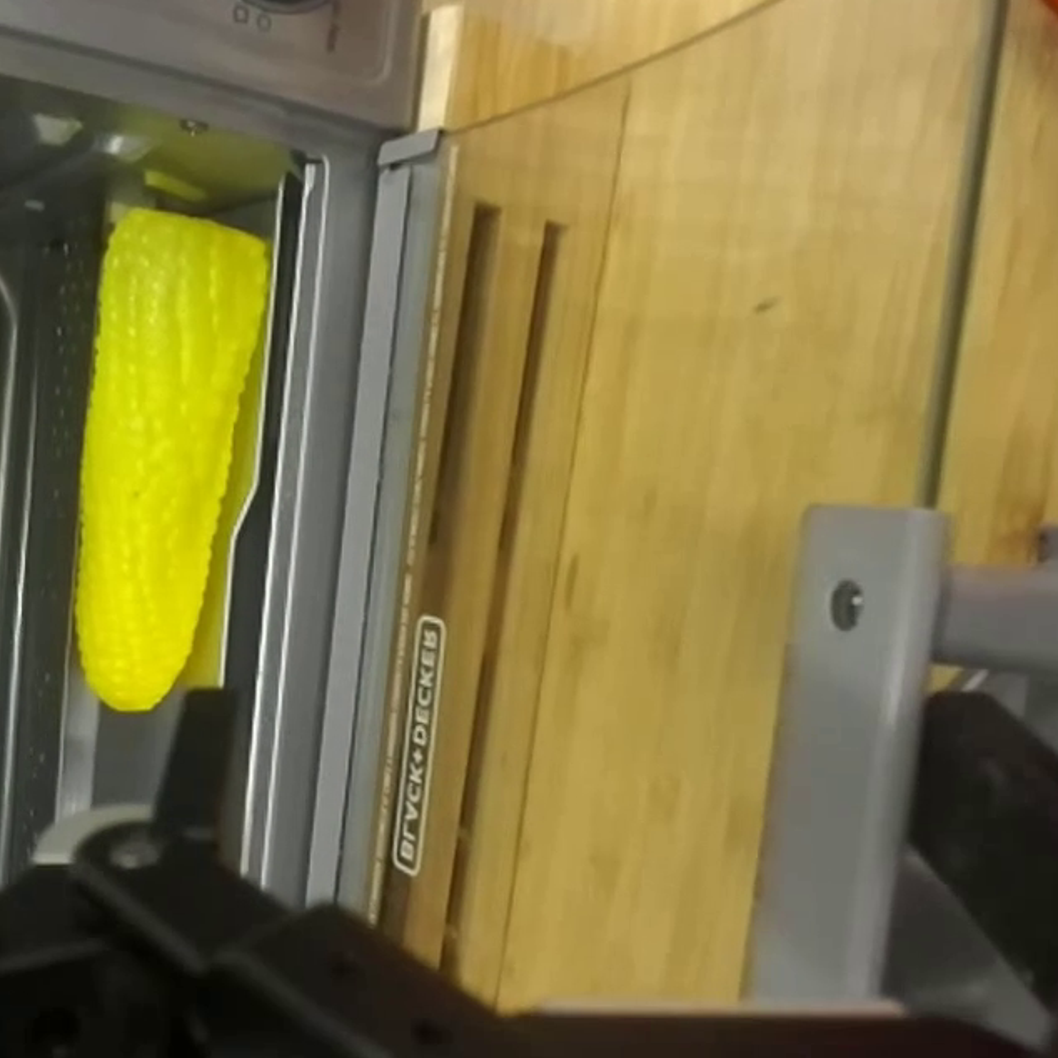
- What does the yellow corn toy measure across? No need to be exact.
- roughly 5 centimetres
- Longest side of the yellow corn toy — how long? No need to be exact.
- roughly 16 centimetres
